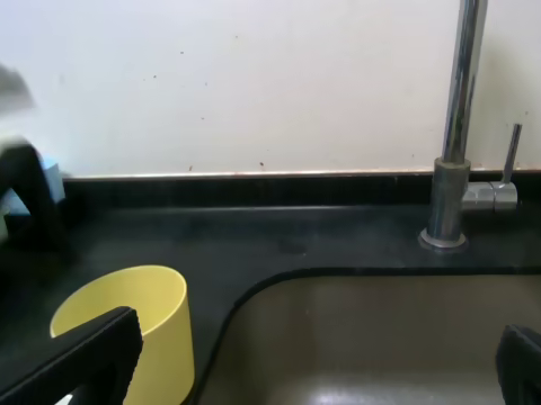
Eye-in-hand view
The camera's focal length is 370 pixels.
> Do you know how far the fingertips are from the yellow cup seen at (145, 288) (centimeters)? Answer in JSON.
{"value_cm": 20.6}
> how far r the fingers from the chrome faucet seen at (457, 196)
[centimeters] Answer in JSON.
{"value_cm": 31.8}
